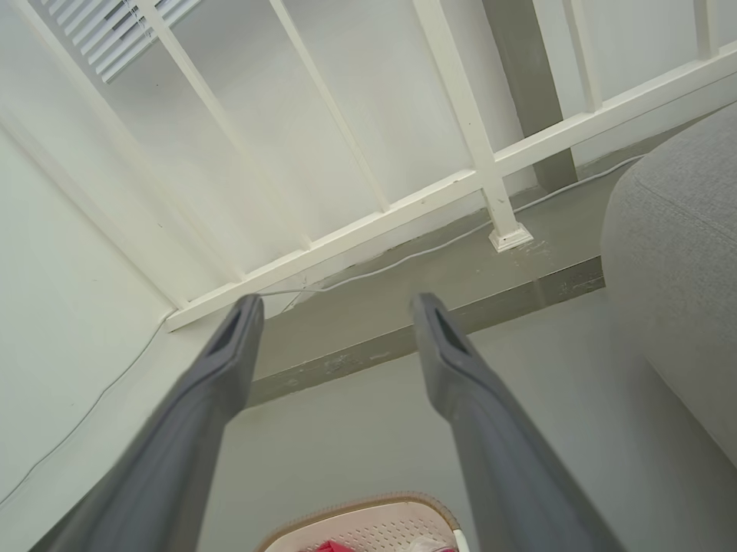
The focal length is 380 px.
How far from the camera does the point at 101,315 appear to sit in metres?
0.837

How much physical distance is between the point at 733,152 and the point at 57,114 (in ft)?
3.554

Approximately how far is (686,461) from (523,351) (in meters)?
0.255

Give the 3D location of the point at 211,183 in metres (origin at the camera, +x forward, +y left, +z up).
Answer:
(0.975, 0.425, 0.251)

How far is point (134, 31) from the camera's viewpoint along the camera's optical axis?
2.151ft

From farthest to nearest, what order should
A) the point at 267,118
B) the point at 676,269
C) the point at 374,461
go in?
the point at 267,118 > the point at 374,461 > the point at 676,269

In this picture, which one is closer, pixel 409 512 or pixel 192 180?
pixel 409 512

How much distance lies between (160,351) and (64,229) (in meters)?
0.377

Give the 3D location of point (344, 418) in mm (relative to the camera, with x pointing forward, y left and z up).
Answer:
(739, 48, -280)

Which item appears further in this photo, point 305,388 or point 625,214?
point 305,388

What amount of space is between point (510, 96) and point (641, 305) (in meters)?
0.662

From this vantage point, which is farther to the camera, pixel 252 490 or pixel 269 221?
pixel 269 221

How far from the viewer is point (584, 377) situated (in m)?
0.594

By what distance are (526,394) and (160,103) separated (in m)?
0.998

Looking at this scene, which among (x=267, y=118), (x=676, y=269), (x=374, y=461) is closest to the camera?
(x=676, y=269)

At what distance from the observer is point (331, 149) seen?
94.7 centimetres

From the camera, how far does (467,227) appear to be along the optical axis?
951 millimetres

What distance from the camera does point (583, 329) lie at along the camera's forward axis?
660 millimetres

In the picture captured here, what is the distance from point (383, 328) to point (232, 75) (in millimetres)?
680

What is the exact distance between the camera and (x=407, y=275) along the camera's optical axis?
2.973 ft

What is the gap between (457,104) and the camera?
671 mm

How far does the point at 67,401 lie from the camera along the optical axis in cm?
81.1

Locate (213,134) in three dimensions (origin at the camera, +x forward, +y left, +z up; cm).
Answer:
(91.1, 39.2, 36.1)
